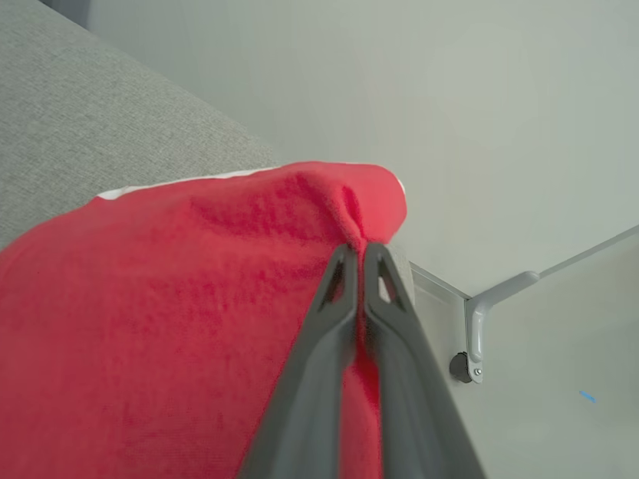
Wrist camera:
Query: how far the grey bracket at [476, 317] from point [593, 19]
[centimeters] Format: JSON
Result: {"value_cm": 65.3}
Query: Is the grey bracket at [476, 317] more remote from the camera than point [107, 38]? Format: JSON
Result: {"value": true}
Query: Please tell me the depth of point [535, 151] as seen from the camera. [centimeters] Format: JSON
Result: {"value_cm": 56.5}
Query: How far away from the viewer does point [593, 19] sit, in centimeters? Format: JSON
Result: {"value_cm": 41.9}
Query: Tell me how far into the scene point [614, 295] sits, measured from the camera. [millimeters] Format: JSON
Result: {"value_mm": 1735}
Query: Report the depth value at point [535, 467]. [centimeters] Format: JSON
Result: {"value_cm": 92.3}
